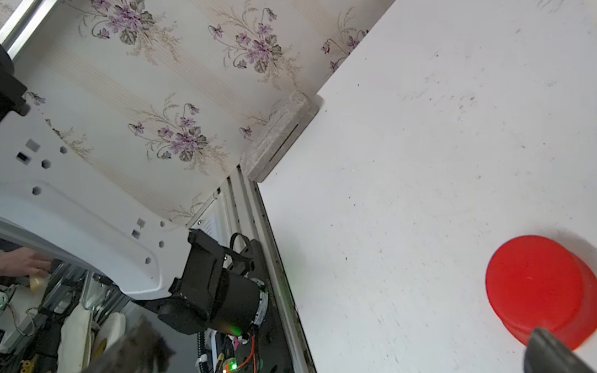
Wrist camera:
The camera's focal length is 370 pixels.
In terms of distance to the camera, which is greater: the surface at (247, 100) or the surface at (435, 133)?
surface at (247, 100)
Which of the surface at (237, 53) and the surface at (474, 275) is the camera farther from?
surface at (237, 53)
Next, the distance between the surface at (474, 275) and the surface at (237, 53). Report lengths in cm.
51.0
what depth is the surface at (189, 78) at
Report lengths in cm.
64.8
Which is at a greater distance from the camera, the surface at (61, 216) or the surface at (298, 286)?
surface at (298, 286)
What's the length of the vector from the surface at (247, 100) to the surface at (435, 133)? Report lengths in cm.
39.0
